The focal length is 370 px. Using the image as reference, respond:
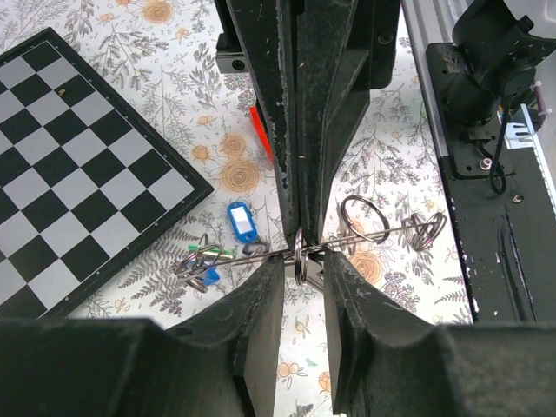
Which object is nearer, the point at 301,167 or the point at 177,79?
the point at 301,167

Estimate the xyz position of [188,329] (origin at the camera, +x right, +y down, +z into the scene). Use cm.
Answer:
(-1.7, 2.3, 7.1)

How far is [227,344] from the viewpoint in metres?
0.05

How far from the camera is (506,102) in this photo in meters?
0.37

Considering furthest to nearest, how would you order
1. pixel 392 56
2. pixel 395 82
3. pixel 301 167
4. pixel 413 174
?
pixel 395 82 → pixel 413 174 → pixel 392 56 → pixel 301 167

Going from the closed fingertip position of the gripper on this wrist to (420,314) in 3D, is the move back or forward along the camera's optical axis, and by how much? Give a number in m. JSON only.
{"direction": "forward", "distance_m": 0.223}

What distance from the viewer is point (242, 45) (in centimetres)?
11.6

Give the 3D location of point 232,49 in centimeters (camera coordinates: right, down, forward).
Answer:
(-2.0, -7.0, 16.8)

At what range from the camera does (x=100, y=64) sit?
0.50 metres

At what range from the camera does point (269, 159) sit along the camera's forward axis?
0.44m

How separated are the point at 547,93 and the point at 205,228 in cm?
47.0

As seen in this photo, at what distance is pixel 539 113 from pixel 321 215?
47.2cm

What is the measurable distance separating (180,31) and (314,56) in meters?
0.47

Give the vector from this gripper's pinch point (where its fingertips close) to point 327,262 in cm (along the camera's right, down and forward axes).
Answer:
(0.7, -0.1, -1.8)

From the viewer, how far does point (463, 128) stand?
43.8 centimetres

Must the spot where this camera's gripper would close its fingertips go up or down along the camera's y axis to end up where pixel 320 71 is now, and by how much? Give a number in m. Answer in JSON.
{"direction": "up", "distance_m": 0.062}

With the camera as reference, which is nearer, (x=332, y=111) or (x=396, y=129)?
(x=332, y=111)

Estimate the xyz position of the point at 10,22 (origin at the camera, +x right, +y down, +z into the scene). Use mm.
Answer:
(-356, -249, 531)

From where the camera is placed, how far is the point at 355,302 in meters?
0.09

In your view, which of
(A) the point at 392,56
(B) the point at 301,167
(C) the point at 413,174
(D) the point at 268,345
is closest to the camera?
(D) the point at 268,345

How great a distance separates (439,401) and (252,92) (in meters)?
0.48

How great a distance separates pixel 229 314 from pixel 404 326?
1.45 inches

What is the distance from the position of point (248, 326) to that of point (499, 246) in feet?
1.33

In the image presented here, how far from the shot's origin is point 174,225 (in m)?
0.40

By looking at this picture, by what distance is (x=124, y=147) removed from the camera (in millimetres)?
431

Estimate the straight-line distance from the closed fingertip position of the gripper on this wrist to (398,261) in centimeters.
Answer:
27.4

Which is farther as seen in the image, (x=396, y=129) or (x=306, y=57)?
(x=396, y=129)
